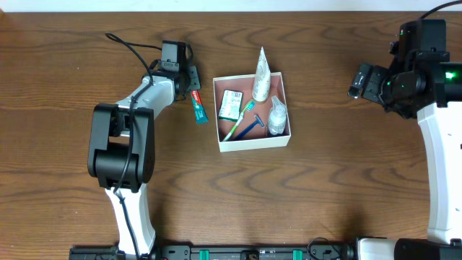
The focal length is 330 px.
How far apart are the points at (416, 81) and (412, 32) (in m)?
0.111
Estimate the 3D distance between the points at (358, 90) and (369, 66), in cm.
4.9
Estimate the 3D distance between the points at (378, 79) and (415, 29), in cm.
12.4
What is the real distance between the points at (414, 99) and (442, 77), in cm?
4.8
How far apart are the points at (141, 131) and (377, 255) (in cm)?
47.6
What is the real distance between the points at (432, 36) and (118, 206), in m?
0.578
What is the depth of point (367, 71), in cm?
63.5
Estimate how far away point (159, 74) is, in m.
0.723
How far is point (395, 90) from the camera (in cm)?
54.7
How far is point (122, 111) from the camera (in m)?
0.551
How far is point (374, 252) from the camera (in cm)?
61.8
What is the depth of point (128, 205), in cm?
58.5
